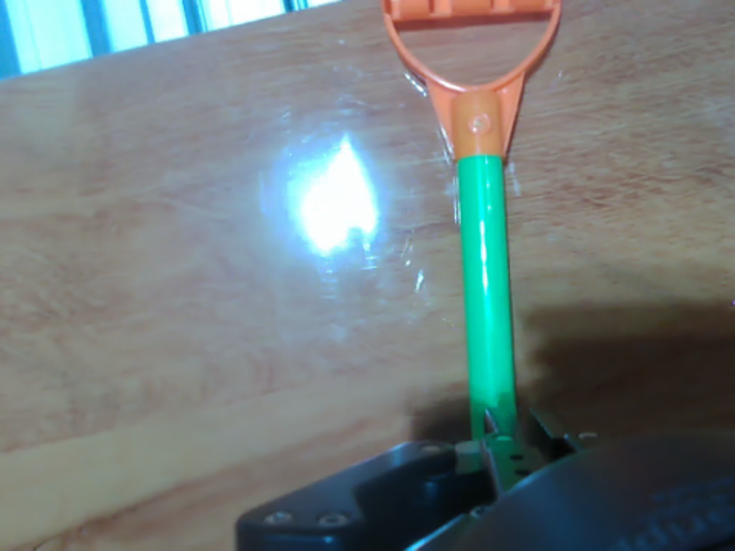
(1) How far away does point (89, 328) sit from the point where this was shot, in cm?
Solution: 32.6 cm.
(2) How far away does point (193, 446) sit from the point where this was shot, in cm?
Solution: 32.3 cm.
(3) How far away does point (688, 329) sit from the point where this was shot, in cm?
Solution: 30.2 cm.
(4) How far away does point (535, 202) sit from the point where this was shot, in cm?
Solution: 30.7 cm.
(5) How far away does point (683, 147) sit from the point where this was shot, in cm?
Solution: 30.1 cm.
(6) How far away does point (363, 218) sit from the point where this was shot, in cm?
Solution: 31.4 cm.
